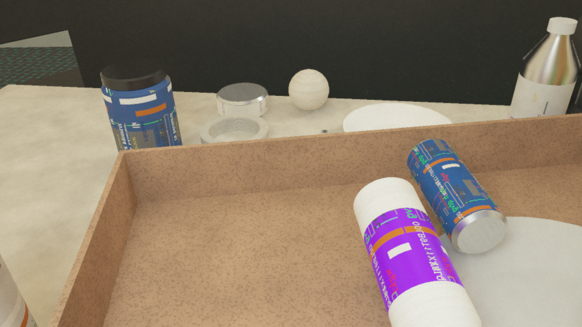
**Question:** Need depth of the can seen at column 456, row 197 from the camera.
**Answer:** Approximately 0.421 m.

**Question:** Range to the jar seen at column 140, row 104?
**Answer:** Maybe 0.539 m.

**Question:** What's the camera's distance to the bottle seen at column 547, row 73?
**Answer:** Close to 0.552 m.

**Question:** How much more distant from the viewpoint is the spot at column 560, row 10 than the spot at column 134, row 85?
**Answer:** The gap is 0.347 m.

